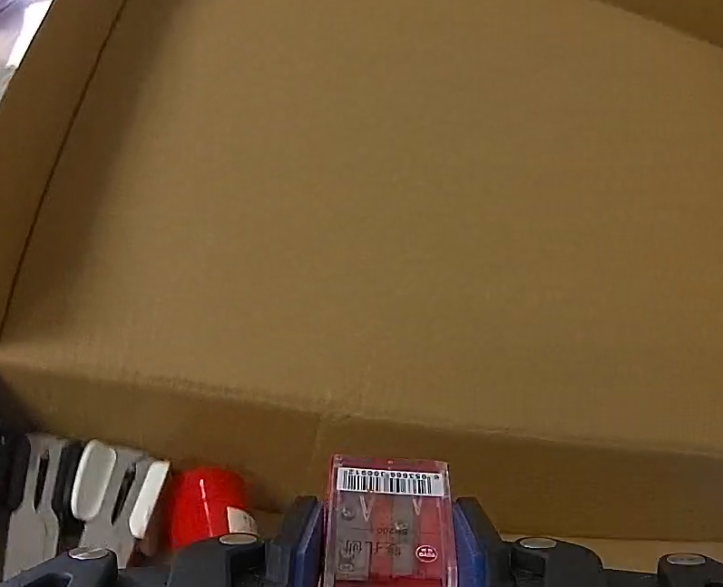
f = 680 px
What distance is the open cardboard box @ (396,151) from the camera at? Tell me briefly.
Roughly 25.9 cm from the viewpoint.

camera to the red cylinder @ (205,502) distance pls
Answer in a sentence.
I'd say 19.8 cm.

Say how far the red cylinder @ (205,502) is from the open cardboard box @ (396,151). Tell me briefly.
Around 14.6 cm, point to point.

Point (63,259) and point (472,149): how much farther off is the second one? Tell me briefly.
Roughly 5.3 cm.

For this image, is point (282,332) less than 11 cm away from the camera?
Nope

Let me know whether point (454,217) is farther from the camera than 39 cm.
Nope

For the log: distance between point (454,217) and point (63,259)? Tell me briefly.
Around 14.1 cm, point to point.

